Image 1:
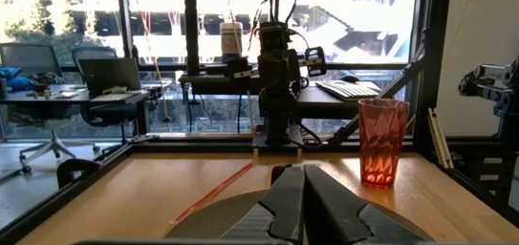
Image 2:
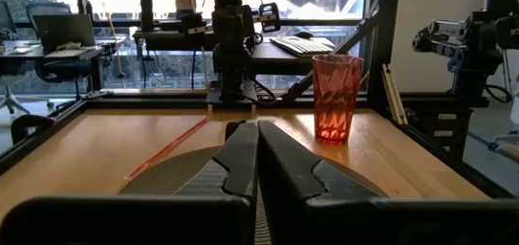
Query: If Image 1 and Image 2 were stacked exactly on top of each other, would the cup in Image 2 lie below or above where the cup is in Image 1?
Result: above
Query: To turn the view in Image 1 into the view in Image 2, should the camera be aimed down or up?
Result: down
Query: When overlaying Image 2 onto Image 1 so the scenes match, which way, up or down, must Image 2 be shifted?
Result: down
